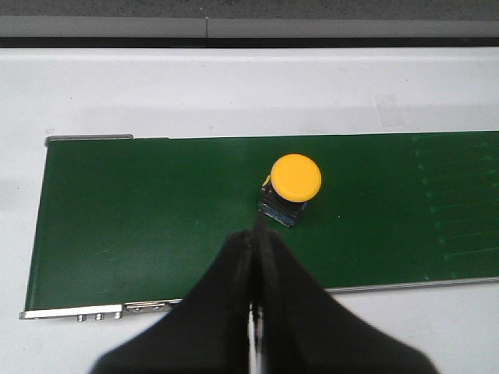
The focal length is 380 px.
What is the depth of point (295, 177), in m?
0.30
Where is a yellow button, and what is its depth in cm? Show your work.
Pixel: (295, 174)
Opposite edges: (270, 178), (320, 178)
Size in the image = 320 - 270 = 50 px
Actual size ≈ 3.9 cm
Depth = focal length × actual size / size in the image = 380 × 3.9 / 50 = 29.6 cm
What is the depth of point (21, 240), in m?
0.38
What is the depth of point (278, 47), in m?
0.51
